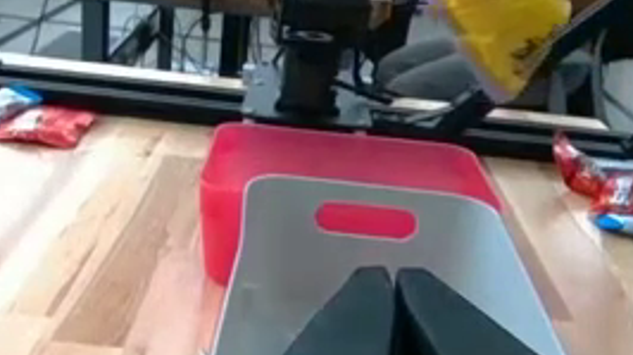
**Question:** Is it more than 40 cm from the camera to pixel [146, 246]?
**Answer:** Yes

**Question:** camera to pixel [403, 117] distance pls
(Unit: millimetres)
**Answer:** 774 mm

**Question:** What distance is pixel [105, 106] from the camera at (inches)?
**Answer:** 29.7 in

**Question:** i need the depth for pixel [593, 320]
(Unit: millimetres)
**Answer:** 484 mm

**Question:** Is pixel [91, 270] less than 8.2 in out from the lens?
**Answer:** No

